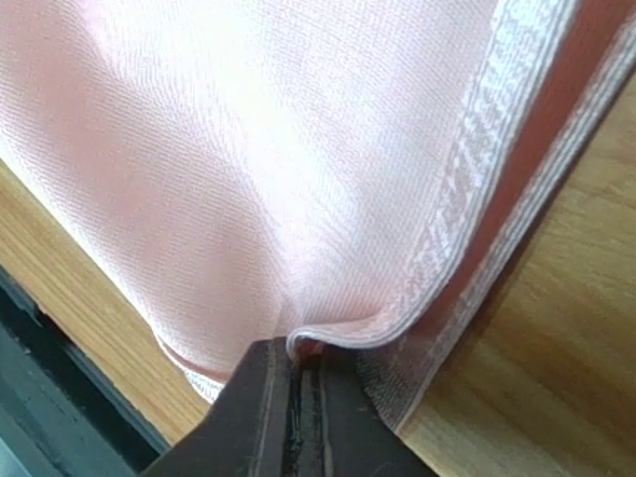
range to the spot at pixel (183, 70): 6 inches
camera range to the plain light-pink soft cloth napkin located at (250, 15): 5 inches
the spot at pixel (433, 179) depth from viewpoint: 4 inches
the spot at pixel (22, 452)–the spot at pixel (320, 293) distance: 12 inches
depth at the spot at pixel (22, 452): 16 inches
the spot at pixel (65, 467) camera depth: 14 inches
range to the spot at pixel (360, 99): 4 inches
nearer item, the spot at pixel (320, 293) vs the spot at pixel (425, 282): the spot at pixel (425, 282)
